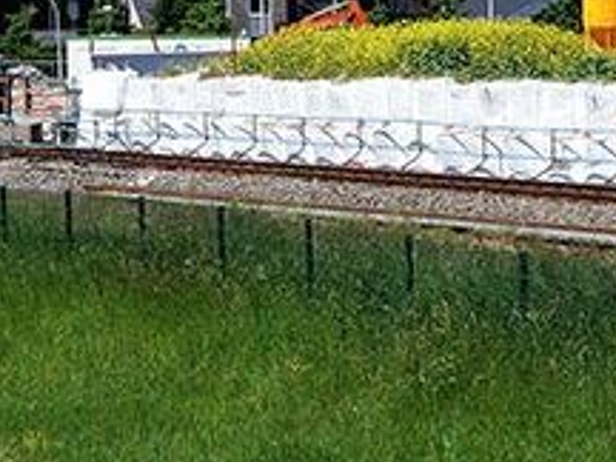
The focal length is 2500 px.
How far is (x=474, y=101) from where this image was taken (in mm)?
45157

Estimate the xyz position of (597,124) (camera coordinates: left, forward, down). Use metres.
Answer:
(-4.94, 42.59, -1.83)

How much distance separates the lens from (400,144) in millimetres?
46343

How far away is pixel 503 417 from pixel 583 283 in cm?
329

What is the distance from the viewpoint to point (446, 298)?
2386cm

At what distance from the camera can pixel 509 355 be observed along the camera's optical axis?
71.1 ft

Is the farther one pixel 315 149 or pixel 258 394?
pixel 315 149

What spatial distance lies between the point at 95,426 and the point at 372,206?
17.2 metres

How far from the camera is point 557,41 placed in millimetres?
53623

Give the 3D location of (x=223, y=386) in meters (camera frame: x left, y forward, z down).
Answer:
(0.76, 23.06, 1.42)

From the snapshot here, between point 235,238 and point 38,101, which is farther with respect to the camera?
point 38,101

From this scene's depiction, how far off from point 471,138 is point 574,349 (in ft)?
77.1

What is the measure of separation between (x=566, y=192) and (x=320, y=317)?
1365 centimetres

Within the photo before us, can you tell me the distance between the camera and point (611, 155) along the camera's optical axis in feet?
135

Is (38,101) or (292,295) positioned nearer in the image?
(292,295)

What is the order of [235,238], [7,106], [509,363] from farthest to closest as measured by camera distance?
[7,106]
[235,238]
[509,363]

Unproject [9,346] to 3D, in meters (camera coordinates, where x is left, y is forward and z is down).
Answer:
(3.06, 26.16, 1.19)

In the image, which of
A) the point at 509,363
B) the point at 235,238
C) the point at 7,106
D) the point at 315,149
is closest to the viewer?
the point at 509,363

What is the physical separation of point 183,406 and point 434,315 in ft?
8.12

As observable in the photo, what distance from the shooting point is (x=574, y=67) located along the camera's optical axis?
48.3m

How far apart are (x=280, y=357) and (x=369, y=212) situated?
15.0 meters

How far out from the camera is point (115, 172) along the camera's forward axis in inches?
1871

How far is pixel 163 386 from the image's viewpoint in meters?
23.5
